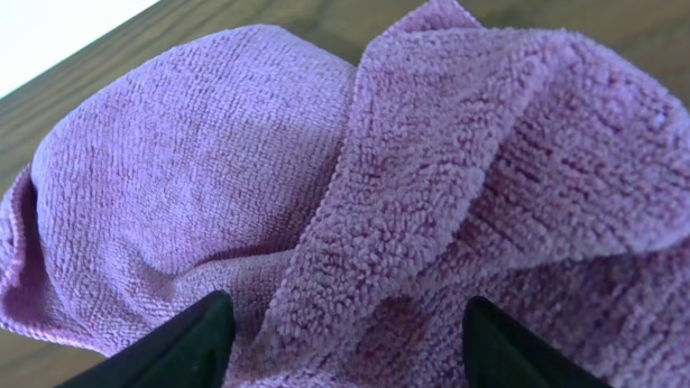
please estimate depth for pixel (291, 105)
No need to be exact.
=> 12 centimeters.
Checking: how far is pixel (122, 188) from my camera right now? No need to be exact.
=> 12 centimeters.
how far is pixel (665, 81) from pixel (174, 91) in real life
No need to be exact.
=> 16 centimeters.
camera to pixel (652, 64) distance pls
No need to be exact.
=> 12 centimeters.
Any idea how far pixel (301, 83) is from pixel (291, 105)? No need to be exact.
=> 1 centimeter.
